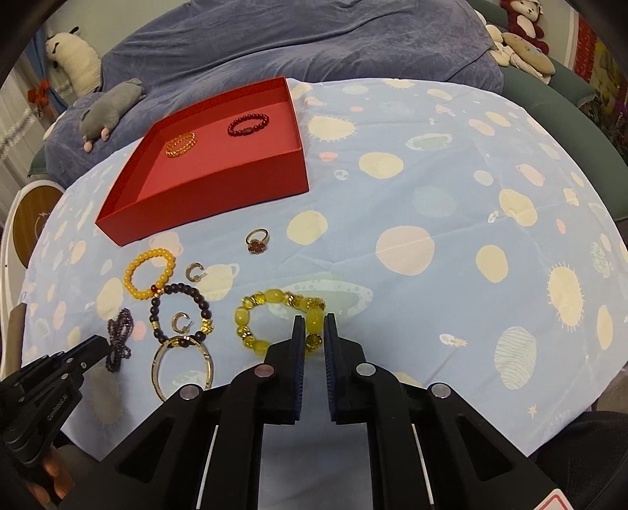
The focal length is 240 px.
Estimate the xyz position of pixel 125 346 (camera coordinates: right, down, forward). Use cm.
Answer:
(-17.7, 7.7, 16.6)

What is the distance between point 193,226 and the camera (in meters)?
0.22

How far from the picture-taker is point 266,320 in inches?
6.61

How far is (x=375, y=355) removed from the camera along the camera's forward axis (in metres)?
0.15

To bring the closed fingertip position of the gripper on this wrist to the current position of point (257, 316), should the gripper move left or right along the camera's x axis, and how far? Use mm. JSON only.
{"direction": "left", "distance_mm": 43}

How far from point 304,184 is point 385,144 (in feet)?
0.39

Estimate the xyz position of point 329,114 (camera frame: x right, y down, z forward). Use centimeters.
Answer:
(2.0, -21.0, 29.6)

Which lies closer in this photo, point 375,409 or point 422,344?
point 375,409

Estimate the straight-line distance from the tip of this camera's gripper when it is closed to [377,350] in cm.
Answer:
4.8

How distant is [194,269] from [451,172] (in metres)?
0.27

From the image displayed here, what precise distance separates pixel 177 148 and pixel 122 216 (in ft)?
0.62

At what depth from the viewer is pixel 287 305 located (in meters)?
0.17

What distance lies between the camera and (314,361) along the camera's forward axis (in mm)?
150

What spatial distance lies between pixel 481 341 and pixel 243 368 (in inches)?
6.63

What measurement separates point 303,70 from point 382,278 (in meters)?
0.83

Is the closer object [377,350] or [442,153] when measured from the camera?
[377,350]

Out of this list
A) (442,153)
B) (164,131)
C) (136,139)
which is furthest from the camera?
(136,139)

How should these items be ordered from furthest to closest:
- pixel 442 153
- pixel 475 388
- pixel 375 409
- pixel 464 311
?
pixel 442 153, pixel 464 311, pixel 475 388, pixel 375 409

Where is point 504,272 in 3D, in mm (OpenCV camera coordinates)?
(158, 7, 158)

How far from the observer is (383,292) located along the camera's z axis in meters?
0.17

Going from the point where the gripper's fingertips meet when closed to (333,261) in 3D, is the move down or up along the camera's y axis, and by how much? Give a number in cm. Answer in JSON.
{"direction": "up", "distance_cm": 3.9}

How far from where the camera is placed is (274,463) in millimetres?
116

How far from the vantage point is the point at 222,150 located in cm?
28.8

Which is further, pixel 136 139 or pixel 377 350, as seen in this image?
pixel 136 139

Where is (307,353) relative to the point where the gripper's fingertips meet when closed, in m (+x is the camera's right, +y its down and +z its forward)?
(-0.007, 0.022, 0.023)

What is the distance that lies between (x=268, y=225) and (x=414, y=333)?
0.15 metres

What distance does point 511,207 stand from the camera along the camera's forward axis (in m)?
0.19
